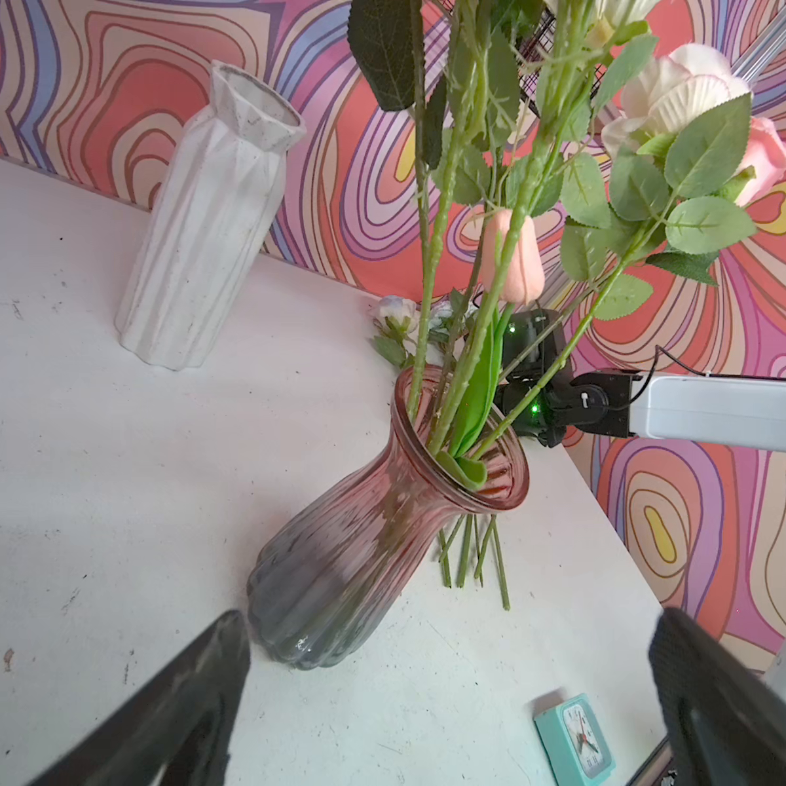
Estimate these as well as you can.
Question: what length is the white vase
Answer: Approximately 245 millimetres

Question: Depth check: which is nearer the camera, the white vase or the teal clock?
Answer: The white vase

Question: Report the point-to-point distance between the teal clock seen at [575, 746] and the white vase seen at [221, 192].
Answer: Approximately 532 millimetres

